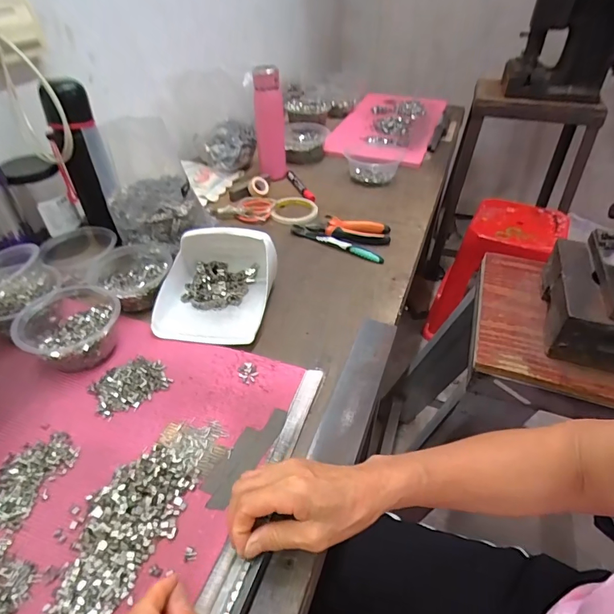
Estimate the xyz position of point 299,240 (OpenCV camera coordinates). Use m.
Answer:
(-0.014, -0.122, 0.739)

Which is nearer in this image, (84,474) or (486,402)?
(84,474)

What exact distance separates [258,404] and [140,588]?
19.5 centimetres

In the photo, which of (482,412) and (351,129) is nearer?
(482,412)

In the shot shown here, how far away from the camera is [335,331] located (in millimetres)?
556

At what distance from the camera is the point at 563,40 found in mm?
1324

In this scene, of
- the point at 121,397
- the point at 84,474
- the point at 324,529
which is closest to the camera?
the point at 324,529

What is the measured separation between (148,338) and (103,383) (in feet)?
0.275

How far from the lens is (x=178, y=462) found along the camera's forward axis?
16.10 inches

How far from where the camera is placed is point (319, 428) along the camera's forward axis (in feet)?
1.466

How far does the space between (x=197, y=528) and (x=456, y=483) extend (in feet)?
0.764

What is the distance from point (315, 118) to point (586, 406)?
1.006m

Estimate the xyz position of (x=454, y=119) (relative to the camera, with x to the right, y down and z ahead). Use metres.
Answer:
(0.440, -0.558, 1.210)

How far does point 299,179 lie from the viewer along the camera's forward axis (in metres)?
0.919

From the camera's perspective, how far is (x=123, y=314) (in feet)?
1.913

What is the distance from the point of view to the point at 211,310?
585 mm

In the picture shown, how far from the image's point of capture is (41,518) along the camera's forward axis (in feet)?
1.218

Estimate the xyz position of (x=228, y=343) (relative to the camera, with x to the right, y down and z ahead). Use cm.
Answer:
(-10.3, 4.8, 53.7)

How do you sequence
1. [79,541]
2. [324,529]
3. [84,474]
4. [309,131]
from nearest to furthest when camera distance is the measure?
[324,529] < [79,541] < [84,474] < [309,131]

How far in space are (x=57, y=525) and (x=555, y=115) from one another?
166.7 cm

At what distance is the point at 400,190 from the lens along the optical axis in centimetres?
88.8

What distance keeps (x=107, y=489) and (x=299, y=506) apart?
0.650 feet

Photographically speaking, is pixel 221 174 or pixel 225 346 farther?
pixel 221 174
